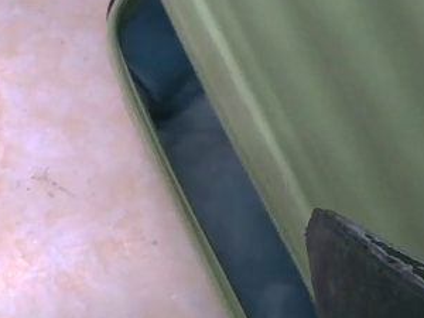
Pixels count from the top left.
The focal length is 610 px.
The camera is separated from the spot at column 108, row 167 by 417 mm.
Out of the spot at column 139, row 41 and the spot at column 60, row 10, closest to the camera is the spot at column 139, row 41.
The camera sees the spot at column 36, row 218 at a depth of 402 mm.
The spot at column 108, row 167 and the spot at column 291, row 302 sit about 149 mm from each other.
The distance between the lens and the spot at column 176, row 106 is 421 mm.
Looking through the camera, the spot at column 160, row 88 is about 400 mm away.
